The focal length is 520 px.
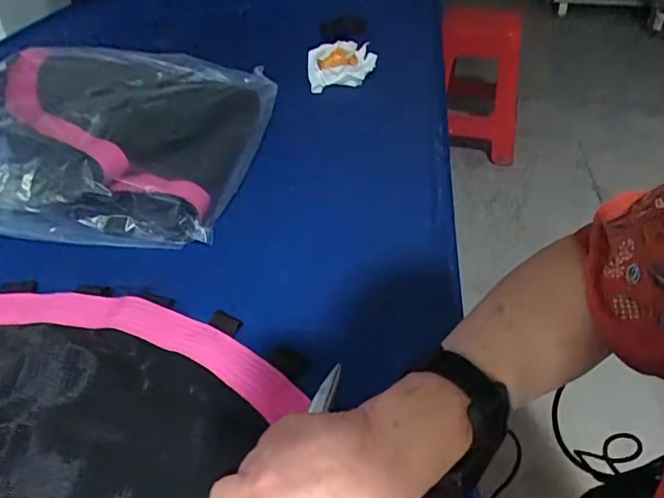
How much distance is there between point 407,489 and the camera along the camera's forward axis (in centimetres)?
28.9

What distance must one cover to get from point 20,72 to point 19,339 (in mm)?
474

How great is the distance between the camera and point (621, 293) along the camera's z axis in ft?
1.09

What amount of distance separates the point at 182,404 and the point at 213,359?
0.05m

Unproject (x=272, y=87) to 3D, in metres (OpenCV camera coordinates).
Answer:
(-0.093, -0.254, 0.823)

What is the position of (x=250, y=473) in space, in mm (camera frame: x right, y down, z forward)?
(-49, 136, 316)

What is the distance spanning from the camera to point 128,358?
18.96 inches

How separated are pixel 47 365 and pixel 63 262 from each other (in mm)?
184

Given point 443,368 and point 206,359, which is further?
point 206,359

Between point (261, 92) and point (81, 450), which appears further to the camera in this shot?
point (261, 92)

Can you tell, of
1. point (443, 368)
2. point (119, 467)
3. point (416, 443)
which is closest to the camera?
point (416, 443)

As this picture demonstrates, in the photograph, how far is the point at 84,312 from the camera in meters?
0.53

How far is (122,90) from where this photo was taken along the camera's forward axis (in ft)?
2.38

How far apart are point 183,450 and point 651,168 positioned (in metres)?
0.68

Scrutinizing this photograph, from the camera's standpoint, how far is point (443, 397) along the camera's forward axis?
0.31 meters

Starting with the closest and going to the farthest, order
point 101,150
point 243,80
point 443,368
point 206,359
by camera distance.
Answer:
point 443,368 → point 206,359 → point 101,150 → point 243,80

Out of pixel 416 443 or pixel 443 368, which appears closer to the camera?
pixel 416 443

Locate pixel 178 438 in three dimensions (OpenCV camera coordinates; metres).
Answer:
(-0.122, 0.151, 0.419)

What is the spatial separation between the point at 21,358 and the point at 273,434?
29.6 centimetres

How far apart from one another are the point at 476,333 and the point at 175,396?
263 millimetres

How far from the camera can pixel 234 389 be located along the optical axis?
45.8 cm

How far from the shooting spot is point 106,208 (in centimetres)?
60.3

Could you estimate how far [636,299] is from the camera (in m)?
0.32
